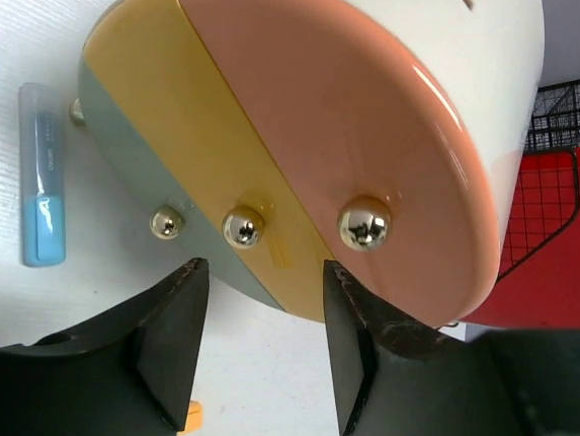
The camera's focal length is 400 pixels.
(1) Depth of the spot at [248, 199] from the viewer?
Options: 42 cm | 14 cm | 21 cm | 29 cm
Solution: 21 cm
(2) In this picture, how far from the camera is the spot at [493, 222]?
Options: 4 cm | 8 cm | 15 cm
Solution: 15 cm
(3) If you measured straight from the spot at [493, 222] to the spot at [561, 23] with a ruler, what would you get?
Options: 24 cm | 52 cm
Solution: 52 cm
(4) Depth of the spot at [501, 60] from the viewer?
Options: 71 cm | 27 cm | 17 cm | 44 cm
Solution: 17 cm
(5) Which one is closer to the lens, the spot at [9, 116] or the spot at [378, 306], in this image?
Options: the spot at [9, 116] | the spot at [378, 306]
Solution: the spot at [378, 306]
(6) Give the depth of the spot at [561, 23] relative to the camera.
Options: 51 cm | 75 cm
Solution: 51 cm
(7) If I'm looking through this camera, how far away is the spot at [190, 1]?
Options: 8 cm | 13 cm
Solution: 13 cm
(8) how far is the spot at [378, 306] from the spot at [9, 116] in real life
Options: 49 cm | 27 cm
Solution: 27 cm
